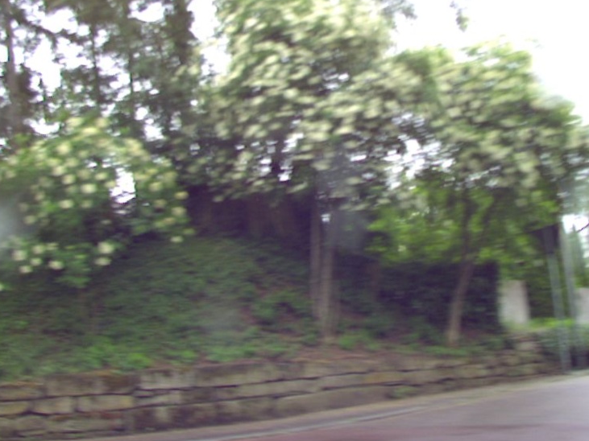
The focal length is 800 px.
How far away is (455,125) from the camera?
14.4 m

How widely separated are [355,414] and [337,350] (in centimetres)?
179

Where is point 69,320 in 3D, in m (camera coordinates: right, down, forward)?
(-3.60, 1.57, 12.88)

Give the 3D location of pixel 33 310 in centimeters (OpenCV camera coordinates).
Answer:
(-442, 149, 1363)

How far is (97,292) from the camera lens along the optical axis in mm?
13657

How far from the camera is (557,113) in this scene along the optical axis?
14.6 metres

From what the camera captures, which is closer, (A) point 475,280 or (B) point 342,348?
(B) point 342,348

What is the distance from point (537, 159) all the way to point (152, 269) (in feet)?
24.1

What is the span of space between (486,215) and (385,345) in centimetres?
384

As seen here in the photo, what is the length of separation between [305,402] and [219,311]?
2322 millimetres

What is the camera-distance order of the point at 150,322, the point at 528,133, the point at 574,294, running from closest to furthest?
the point at 150,322 < the point at 528,133 < the point at 574,294

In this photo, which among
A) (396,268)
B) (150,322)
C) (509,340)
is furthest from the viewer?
(396,268)

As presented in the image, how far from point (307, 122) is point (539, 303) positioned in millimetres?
8585

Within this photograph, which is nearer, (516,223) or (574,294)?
(516,223)

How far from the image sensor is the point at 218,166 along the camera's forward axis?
15.3 m

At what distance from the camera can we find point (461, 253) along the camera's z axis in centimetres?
1655

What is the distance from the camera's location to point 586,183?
15.5 meters

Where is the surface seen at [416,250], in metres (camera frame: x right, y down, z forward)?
(2.56, 0.63, 16.79)

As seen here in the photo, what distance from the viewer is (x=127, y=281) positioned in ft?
45.8

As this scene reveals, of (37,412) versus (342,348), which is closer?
(37,412)

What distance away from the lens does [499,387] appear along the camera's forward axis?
47.5 ft

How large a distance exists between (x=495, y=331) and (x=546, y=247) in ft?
15.7

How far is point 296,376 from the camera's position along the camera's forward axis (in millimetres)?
12024
